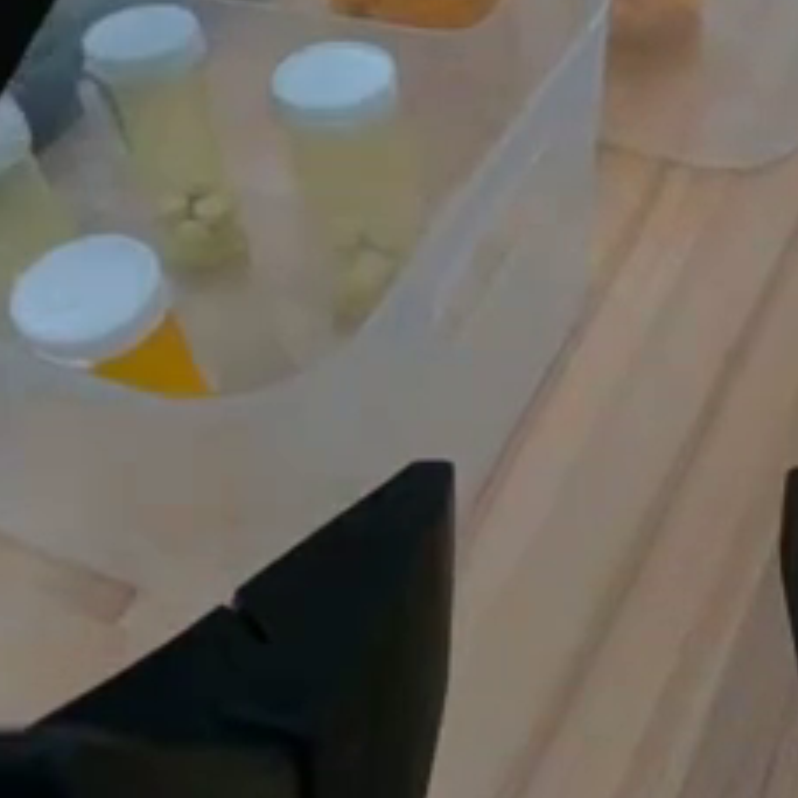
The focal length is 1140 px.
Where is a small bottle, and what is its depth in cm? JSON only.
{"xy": [145, 40], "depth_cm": 25.6}
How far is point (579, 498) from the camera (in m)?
0.241
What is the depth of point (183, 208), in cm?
28.6
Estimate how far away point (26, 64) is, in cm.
32.9
